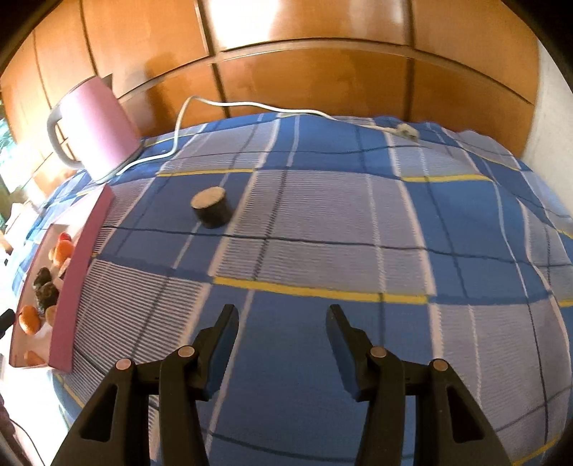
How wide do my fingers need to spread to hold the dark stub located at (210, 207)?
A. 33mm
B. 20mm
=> A
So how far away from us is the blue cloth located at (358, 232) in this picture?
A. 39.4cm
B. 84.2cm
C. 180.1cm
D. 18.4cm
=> D
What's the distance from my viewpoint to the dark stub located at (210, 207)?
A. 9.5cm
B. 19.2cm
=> B
